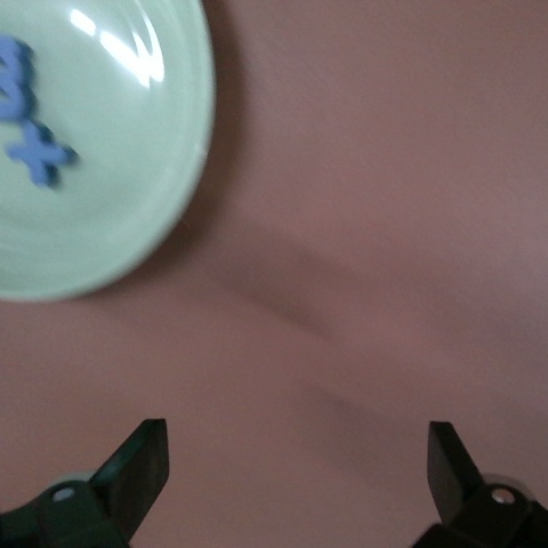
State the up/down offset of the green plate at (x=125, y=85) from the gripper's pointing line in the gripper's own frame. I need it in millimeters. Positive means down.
-150
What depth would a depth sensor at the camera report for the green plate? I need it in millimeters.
209
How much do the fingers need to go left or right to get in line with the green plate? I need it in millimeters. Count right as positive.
-85
